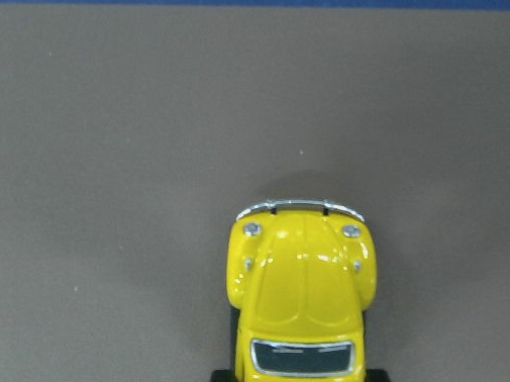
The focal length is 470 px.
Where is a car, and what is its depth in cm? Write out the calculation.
Position in the image: (301, 260)
Edges: (226, 290), (375, 290)
Span in pixels = 375 - 226 = 149 px
Actual span ≈ 4.7 cm
Depth = focal length × actual span / span in pixels = 470 × 4.7 / 149 = 14.8 cm
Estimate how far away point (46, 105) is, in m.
0.168
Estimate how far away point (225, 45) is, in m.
0.168
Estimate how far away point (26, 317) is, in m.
0.170
